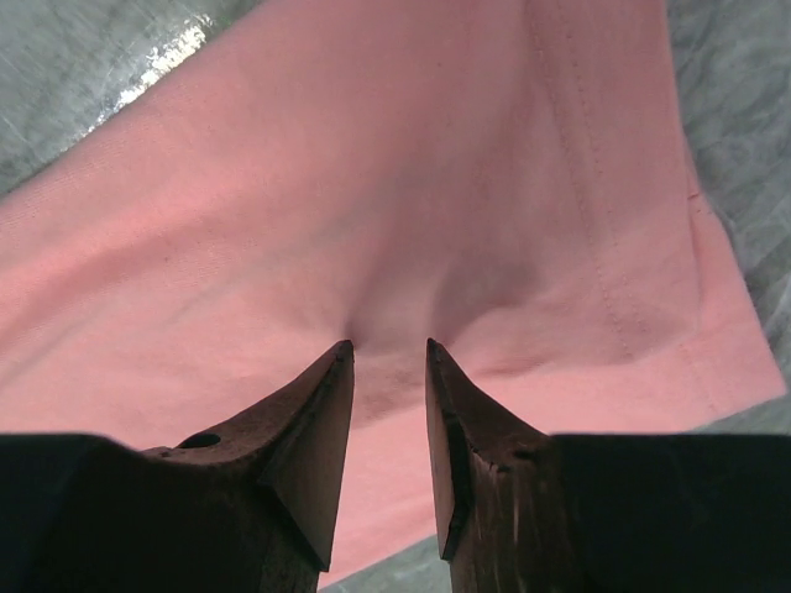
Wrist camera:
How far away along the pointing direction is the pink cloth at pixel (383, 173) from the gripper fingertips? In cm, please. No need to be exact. I'd say 2 cm.
